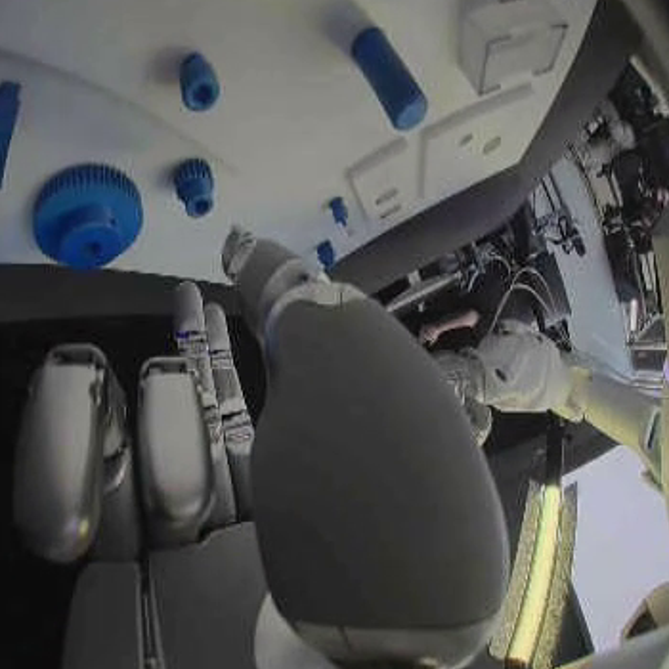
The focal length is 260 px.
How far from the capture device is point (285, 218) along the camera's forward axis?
219 mm

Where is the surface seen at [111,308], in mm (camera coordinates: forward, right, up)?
(189, -215, 27)

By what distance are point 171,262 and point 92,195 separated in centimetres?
10.5

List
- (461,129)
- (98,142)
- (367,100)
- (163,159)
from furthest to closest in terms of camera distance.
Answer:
1. (461,129)
2. (367,100)
3. (163,159)
4. (98,142)

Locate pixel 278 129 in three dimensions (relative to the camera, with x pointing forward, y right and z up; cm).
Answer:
(12.8, -2.7, 9.4)

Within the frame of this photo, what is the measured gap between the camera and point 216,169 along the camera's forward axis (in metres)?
0.130

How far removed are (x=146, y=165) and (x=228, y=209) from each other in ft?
0.238

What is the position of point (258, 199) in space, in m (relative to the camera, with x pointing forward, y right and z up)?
(0.177, -0.053, 0.081)

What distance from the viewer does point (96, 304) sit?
6.64 inches

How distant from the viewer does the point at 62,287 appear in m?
0.123

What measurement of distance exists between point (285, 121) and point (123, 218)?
0.322ft

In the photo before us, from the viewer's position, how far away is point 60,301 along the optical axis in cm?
13.0

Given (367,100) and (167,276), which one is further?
(167,276)

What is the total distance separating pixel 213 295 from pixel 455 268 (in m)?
1.624

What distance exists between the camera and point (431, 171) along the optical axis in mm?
232

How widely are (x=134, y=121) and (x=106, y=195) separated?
3.2cm

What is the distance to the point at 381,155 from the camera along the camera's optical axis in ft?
0.619

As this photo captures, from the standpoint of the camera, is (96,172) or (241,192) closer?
(96,172)

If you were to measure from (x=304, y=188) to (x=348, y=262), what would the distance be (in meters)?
0.226

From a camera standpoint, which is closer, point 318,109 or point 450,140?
point 318,109

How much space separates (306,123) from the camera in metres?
0.133

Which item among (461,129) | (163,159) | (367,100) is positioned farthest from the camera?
(461,129)

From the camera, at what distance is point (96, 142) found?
0.069 metres
